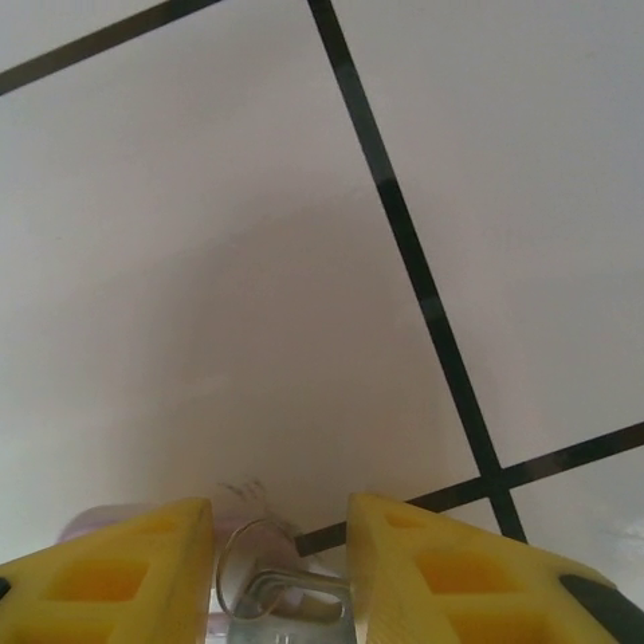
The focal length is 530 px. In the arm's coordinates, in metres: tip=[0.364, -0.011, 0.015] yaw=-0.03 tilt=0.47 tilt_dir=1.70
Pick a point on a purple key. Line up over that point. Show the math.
Purple key: at (271, 588)
Spot straight below the gripper: (281, 512)
Offset right in the image ≈ -0.002 m
Offset up in the image ≈ -0.012 m
Image right, in the arm's axes = (cos(yaw), sin(yaw)) = (cos(-0.03), sin(-0.03)) = (1.000, -0.030)
Image up, in the arm's axes = (-sin(yaw), cos(yaw)) = (0.030, 1.000)
Move = offset right × image right + offset up × image up = -0.002 × (1.000, -0.030) + (-0.012) × (0.030, 1.000) = (-0.002, -0.012) m
Goal = tip + move = (0.364, -0.011) + (-0.002, -0.012) = (0.362, -0.023) m
Length of the move = √((-0.002)² + (-0.012)²) = 0.012 m
Lined up to begin with (within 0.02 m)? 0.012 < 0.02, so yes
